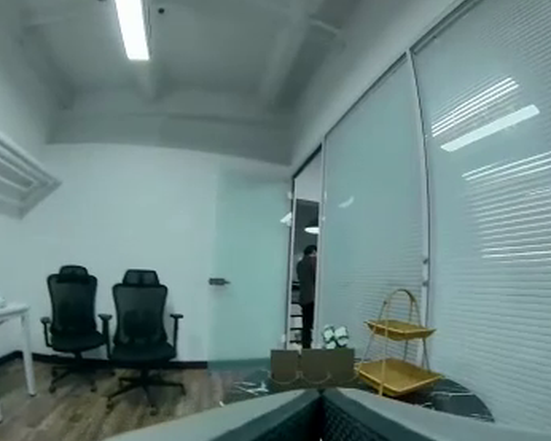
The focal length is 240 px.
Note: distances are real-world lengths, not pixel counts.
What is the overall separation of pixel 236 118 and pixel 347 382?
3.219 metres

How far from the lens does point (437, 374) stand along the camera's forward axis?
0.552 metres

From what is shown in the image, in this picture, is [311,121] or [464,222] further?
[311,121]

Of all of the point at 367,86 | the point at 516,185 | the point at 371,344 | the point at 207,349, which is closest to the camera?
the point at 516,185

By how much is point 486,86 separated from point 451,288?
82.2 centimetres

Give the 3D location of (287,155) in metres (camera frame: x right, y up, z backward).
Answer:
(0.142, 0.853, -3.184)

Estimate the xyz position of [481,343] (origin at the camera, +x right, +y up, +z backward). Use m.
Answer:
(0.686, -0.387, -0.549)

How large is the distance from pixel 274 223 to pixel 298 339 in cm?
142.7

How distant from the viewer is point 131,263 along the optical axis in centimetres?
240.7

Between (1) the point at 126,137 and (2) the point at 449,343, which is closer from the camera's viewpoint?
(2) the point at 449,343

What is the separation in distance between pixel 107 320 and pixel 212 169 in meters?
1.903

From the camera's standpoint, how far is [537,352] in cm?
36.3

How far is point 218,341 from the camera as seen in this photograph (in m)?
2.404

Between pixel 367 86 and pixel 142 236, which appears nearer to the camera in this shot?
pixel 367 86

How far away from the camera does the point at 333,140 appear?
2.023m

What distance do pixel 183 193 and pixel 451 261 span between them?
2.637m

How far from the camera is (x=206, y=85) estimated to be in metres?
3.064

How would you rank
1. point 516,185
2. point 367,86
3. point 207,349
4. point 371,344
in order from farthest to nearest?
point 207,349, point 367,86, point 371,344, point 516,185

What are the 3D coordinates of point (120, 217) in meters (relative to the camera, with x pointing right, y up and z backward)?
(-1.677, 0.090, -2.501)

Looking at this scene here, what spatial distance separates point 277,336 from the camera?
2.558 metres

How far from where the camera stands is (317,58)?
2.552 metres

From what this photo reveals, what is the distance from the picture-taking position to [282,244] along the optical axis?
2856 millimetres

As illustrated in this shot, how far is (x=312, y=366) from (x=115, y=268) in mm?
2523
